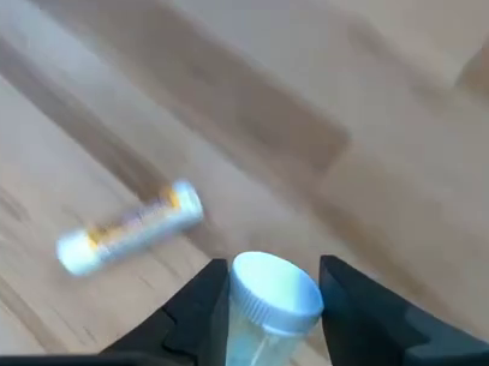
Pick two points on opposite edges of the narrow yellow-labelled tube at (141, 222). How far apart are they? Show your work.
Actual size ≈ 7.4 cm
Edge pixels: (60, 262), (198, 196)
Size in pixels = √((198 − 60)² + (262 − 196)²) = 153 px
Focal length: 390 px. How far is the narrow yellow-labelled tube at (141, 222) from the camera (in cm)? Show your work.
Depth = focal length × actual size / size in pixels = 390 × 7.4 / 153 = 18.9 cm
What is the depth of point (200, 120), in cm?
19.2
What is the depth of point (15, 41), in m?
0.218
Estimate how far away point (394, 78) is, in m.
0.174
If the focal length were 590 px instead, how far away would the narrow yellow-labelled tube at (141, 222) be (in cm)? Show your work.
Depth = focal length × actual size / size in pixels = 590 × 7.4 / 153 = 28.5 cm
